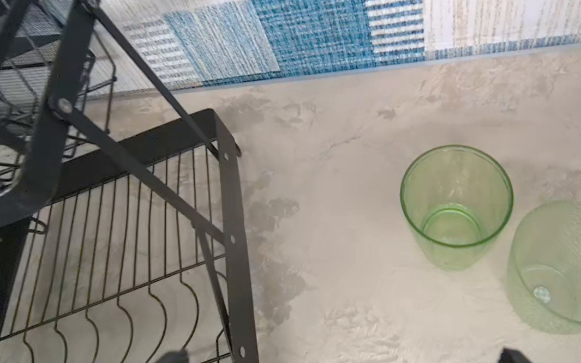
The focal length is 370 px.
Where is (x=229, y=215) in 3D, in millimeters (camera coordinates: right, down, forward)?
(-57, 31, 383)

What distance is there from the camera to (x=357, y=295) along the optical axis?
1.151 feet

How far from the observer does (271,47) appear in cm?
51.9

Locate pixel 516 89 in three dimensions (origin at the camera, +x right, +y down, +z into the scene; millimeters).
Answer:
(262, -100, 390)

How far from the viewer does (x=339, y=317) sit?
347 millimetres

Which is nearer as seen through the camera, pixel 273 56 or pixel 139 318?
pixel 139 318

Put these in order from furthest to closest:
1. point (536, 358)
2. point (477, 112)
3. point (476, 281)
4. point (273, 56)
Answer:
point (273, 56)
point (477, 112)
point (476, 281)
point (536, 358)

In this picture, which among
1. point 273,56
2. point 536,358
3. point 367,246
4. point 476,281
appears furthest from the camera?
point 273,56

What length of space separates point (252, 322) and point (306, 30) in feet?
1.123

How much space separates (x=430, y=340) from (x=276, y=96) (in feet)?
1.123

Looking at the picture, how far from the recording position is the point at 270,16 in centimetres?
47.8

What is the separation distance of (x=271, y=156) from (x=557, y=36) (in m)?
0.386

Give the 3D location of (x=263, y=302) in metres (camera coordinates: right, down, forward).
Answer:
(-0.024, 0.112, 0.381)

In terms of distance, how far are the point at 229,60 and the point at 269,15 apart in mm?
101

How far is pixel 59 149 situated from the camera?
0.675ft

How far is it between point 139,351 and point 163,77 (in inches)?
15.00

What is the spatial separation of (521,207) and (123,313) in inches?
16.20

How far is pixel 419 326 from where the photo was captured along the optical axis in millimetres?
318

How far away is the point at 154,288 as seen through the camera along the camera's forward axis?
0.411 metres

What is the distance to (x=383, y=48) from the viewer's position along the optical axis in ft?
1.587

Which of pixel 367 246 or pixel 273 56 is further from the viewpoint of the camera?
pixel 273 56

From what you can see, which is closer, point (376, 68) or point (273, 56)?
point (376, 68)

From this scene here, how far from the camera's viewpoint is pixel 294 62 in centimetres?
53.2
